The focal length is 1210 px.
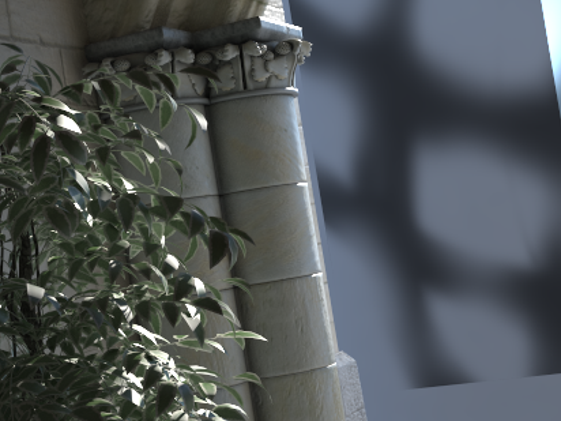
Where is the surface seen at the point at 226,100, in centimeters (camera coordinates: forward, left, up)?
(296, 13, 27)

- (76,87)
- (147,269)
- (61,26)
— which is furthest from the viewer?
(61,26)

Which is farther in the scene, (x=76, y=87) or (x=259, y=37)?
(x=259, y=37)

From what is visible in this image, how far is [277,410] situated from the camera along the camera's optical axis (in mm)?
2942

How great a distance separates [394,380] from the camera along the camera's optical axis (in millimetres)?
4644

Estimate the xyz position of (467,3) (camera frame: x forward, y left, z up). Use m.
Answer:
(4.49, -0.69, 0.77)

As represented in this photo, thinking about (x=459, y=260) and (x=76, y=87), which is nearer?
(x=76, y=87)

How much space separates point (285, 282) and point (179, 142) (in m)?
0.43

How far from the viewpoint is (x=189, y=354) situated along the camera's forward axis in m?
2.86

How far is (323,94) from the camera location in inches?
186

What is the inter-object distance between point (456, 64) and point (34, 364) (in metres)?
3.06

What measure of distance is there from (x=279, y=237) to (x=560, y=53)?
1.84m

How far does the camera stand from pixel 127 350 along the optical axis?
183 centimetres

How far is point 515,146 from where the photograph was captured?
4.43 m

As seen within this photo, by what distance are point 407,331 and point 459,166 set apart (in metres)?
0.66

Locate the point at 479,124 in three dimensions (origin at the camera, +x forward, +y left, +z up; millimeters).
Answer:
(4483, -739, 317)

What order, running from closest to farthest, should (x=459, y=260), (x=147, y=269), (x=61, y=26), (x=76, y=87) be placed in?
(x=147, y=269) < (x=76, y=87) < (x=61, y=26) < (x=459, y=260)

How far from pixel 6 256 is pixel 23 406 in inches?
35.5

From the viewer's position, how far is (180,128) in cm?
289

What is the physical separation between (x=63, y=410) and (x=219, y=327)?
127cm

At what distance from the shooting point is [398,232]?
462 cm

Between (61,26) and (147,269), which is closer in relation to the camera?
(147,269)

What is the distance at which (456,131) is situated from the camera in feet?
14.8
